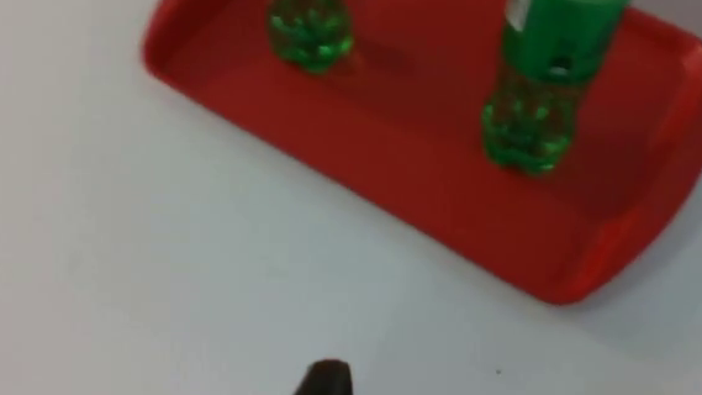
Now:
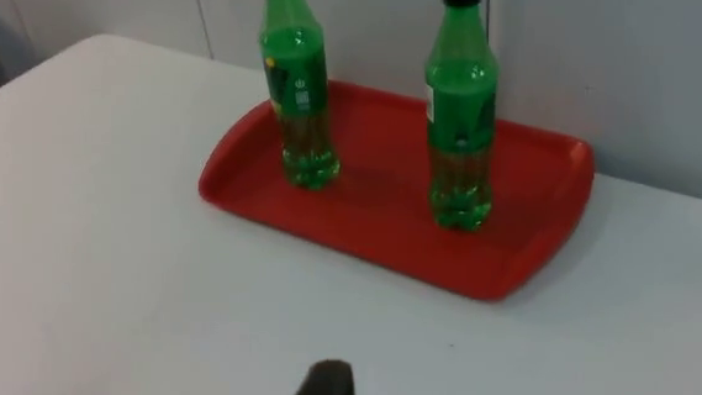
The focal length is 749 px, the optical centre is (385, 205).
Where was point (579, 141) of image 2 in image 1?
[700, 43]
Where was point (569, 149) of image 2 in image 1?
[683, 54]
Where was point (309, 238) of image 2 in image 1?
[299, 161]
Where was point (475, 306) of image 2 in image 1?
[533, 307]
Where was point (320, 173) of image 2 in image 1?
[322, 50]
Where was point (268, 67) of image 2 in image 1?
out of view
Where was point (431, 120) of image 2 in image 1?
[517, 26]
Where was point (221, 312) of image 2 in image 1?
[165, 273]
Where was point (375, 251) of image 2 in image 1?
[395, 197]
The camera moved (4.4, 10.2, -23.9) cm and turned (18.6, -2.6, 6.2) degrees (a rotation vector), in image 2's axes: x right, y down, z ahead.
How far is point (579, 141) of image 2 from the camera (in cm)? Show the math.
Match in image 1: (700, 43)
Lens distortion: small
With the camera's turn undone = (700, 43) rotated by (-18.6, 2.6, -6.2) degrees = (727, 253)
Disparity in x = 727 - 579 = 148 px
Pixels from centre = 727 - 385 = 342 px
Depth = (focal length * move right - pixels from centre * move ahead) / disparity = (749 * 4.4 - 342 * (-23.9)) / 148 = (3295.6 - (-8173.8)) / 148 = 11469.4 / 148 = 77.5 cm
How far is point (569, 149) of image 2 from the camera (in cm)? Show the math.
Match in image 1: (683, 54)
Lens distortion: small
With the camera's turn undone = (683, 54) rotated by (-18.6, 2.6, -6.2) degrees = (712, 265)
Disparity in x = 712 - 569 = 143 px
Pixels from centre = 712 - 385 = 327 px
Depth = (focal length * move right - pixels from centre * move ahead) / disparity = (749 * 4.4 - 327 * (-23.9)) / 143 = (3295.6 - (-7815.3)) / 143 = 11110.9 / 143 = 77.7 cm
